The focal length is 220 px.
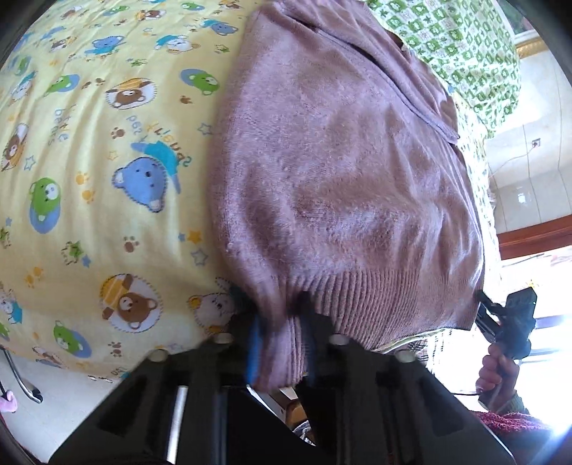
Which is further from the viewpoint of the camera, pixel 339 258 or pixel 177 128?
pixel 339 258

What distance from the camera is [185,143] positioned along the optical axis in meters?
0.094

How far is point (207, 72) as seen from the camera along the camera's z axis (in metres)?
0.107

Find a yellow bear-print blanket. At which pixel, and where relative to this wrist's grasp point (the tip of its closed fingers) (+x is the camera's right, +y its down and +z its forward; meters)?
(107, 178), offset (-0.079, -0.063, -0.057)

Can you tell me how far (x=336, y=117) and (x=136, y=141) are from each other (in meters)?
0.146

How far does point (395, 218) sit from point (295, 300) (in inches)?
3.96

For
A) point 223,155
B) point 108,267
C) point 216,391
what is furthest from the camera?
point 223,155

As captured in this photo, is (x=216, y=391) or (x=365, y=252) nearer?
(x=216, y=391)

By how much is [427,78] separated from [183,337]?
1.903 feet

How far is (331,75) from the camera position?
0.160 metres

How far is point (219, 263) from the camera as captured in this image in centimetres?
10.0

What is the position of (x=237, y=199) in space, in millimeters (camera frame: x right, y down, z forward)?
(-21, -19, 101)

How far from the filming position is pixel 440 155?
10.86 inches

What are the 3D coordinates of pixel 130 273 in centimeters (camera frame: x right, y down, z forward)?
(-6.7, 1.4, 7.9)

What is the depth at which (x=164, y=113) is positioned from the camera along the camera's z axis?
89 mm

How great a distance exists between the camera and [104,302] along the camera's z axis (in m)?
0.072

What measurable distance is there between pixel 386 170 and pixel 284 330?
15.7 centimetres

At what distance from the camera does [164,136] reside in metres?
0.089

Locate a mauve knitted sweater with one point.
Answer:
(339, 178)
